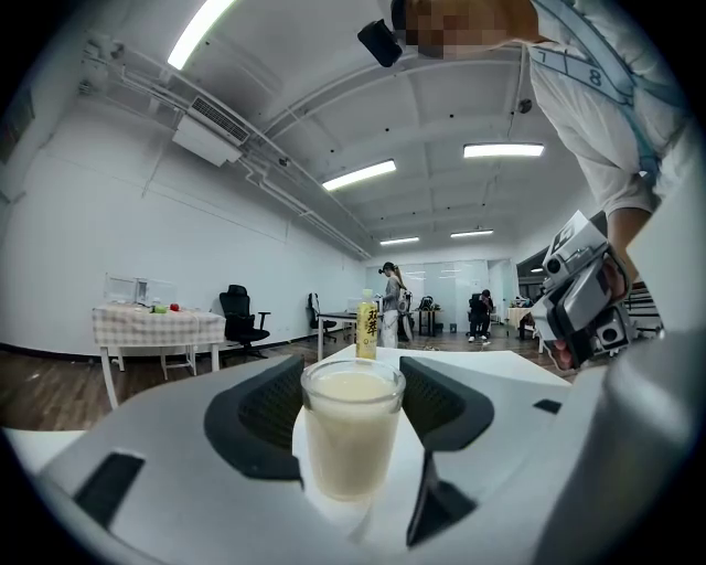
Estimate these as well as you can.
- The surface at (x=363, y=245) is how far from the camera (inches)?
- 247.3 inches.
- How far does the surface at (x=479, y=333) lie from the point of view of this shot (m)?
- 3.656 meters.
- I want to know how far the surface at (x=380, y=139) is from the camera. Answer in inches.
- 92.1 inches.
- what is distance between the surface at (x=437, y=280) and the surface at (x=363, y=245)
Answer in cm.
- 297.7 centimeters.
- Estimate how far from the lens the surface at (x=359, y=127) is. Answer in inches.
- 83.0 inches.
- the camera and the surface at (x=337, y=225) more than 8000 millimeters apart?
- No.
